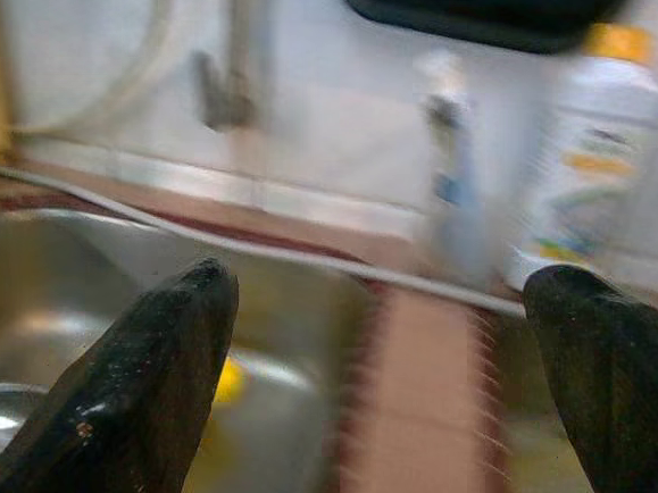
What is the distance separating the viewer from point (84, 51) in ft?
1.677

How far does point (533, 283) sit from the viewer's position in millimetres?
99

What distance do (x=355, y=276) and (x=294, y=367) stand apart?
0.126 metres

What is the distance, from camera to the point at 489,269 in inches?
15.38

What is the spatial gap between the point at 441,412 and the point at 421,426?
0.060ft

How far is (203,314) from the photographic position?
79 mm

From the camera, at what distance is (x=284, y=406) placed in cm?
44.7

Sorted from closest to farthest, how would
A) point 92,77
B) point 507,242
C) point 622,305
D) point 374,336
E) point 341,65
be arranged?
1. point 622,305
2. point 374,336
3. point 507,242
4. point 341,65
5. point 92,77

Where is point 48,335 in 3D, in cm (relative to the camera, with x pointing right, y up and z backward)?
(-29.9, -9.5, -49.0)

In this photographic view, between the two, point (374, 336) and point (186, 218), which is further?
point (186, 218)

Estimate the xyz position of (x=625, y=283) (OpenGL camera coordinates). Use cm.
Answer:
(30.3, -3.8, -45.5)

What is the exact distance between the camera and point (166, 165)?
53.7 cm

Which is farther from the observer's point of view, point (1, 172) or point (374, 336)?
point (1, 172)

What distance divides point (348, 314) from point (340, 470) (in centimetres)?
20.1

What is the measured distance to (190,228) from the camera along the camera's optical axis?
18.04 inches

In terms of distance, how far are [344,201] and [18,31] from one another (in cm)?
41.5

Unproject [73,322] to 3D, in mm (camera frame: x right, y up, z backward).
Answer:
(-280, -83, -502)

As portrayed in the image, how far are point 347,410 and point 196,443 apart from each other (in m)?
0.191

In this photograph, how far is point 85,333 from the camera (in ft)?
1.638

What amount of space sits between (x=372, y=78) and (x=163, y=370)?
43.5 cm

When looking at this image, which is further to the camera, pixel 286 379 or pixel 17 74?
pixel 17 74

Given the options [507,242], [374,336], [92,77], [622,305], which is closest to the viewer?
[622,305]

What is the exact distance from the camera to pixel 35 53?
527 millimetres
